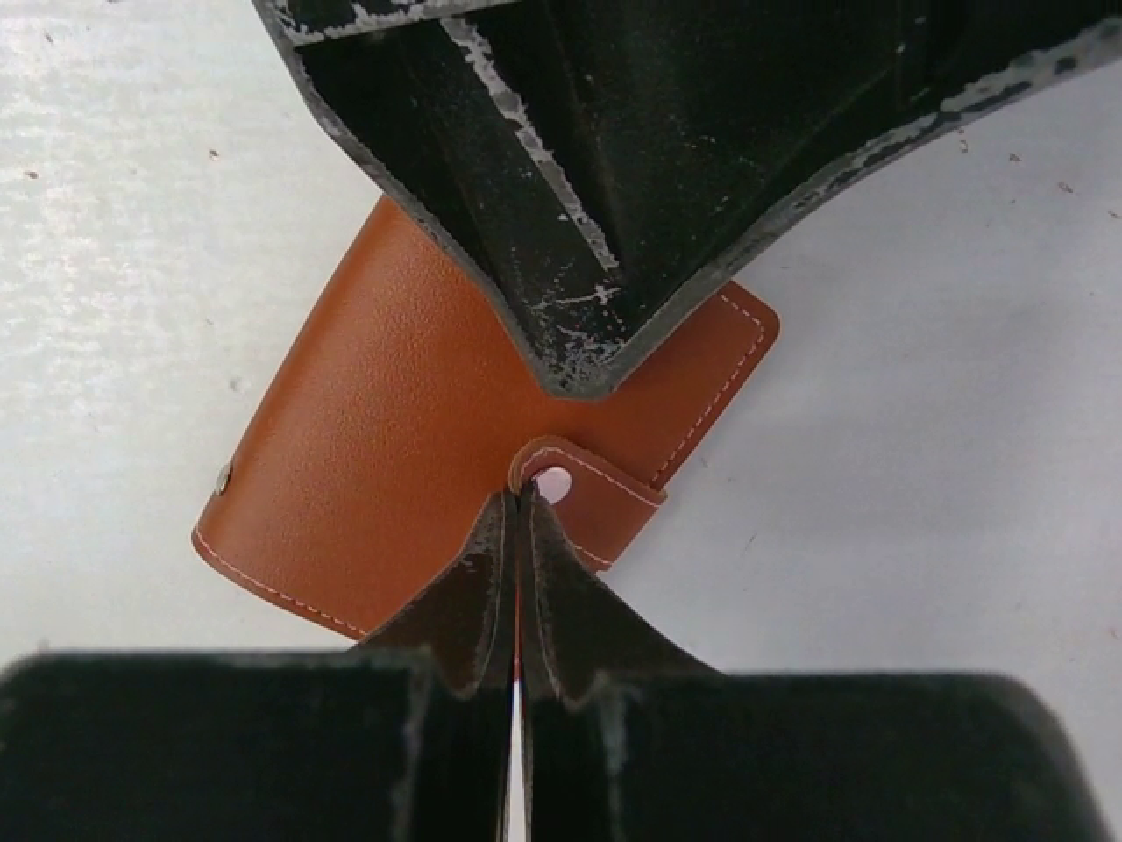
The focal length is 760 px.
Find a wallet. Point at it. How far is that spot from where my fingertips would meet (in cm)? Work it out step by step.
Where the fingertips would meet: at (517, 507), depth ≈ 14.9 cm
Wallet: at (407, 420), depth ≈ 14.7 cm
Forward = object depth - fingertip depth = 14.7 - 14.9 = -0.2 cm
Right of the fingertips ≈ -2.1 cm
Down from the fingertips ≈ -1.7 cm
Straight-line distance = √(forward² + right² + down²) = √((-0.2)² + (-2.1)² + (-1.7)²) = 2.7 cm
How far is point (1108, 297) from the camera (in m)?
0.176
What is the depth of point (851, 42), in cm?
7.1
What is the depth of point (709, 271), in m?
0.096
